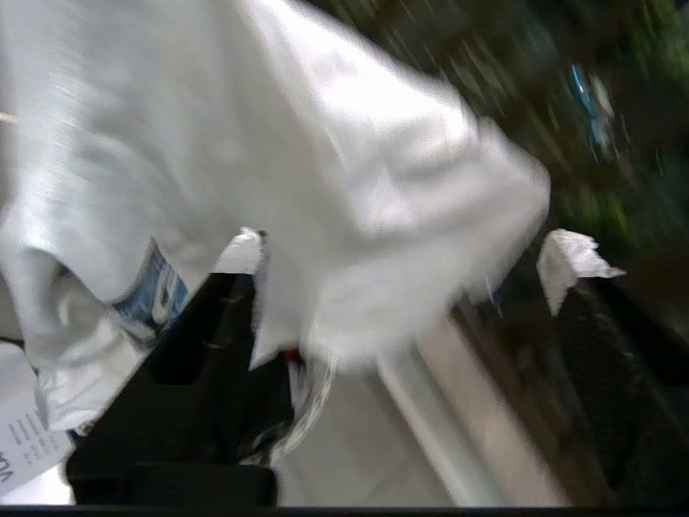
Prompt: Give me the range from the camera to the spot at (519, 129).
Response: About 65.0 cm.

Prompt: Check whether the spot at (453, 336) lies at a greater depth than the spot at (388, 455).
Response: No.

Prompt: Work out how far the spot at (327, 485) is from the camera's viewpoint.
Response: About 94.0 cm.

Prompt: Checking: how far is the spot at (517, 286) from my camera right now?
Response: About 81.1 cm.

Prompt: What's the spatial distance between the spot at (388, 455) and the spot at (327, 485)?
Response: About 15.1 cm.

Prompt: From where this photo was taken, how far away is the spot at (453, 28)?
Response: About 65.9 cm.

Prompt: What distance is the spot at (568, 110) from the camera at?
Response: About 58.3 cm.

